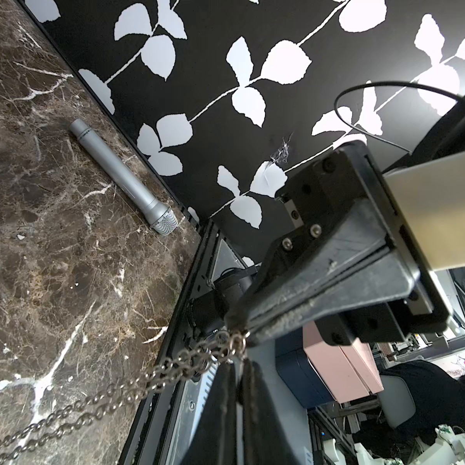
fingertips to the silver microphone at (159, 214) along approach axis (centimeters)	37.3
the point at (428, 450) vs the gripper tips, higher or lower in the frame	lower
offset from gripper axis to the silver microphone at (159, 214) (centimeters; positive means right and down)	(-14.6, 10.9)
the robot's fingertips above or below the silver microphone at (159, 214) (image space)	below
